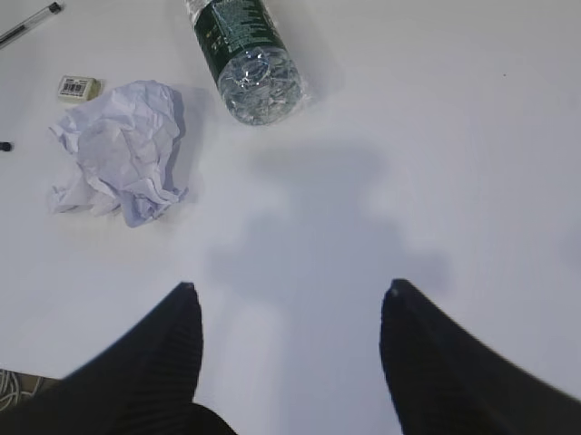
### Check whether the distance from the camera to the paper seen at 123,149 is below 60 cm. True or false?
true

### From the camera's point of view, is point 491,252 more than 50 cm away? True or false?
false

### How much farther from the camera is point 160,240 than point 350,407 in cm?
6.1 cm

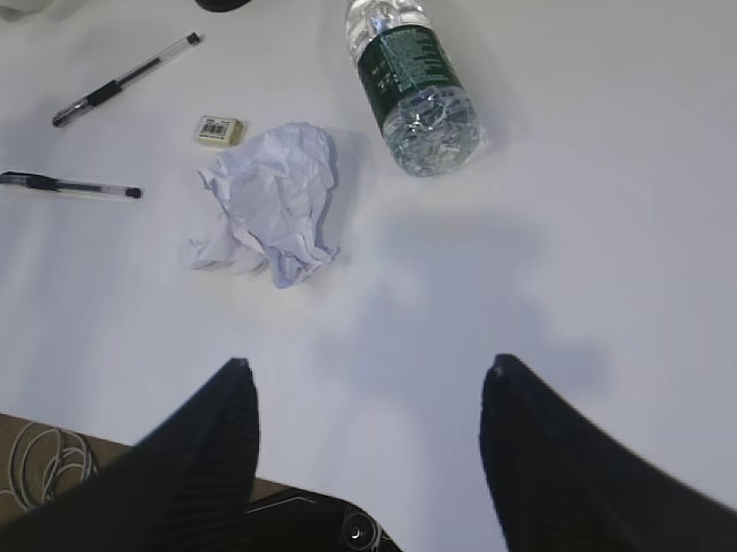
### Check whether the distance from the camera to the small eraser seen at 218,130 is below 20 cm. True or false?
false

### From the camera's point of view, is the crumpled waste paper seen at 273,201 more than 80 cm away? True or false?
false

